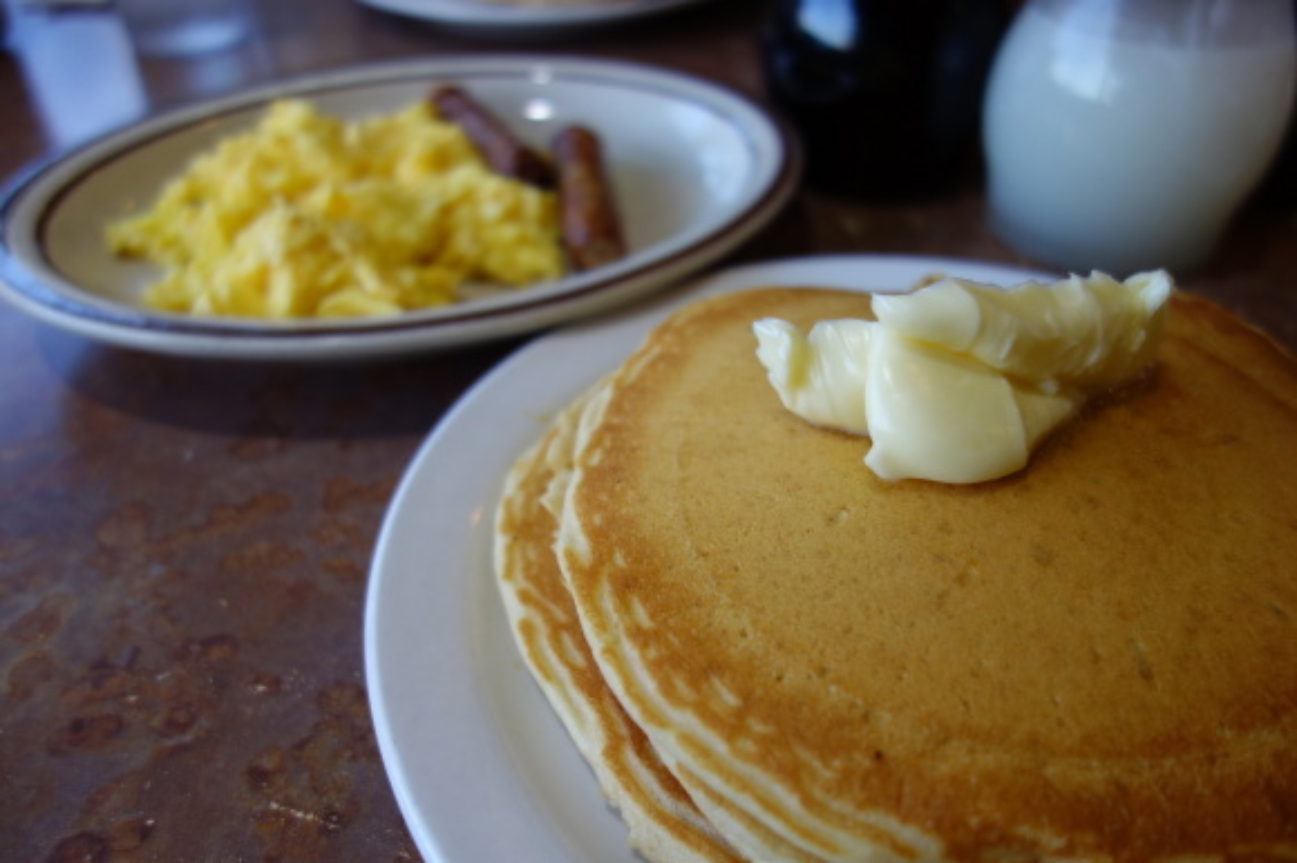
The depth of pixel column 555, row 622 is 285 mm.
The range from the camera to the brown sausage located at column 587, row 200 is 415 mm.
The camera is separated from pixel column 314, row 721 by 289 mm.
The estimated depth of pixel column 544, row 394 from the camera is 338 mm.
The camera sees pixel column 1081, row 16 at a depth of 368 mm.
Taking depth into account, pixel column 555, row 622 and the brown sausage located at column 587, row 200 are 171 mm apart.
The Euclidean distance from pixel column 1081, row 16 to pixel column 544, row 394 measures 181 mm.
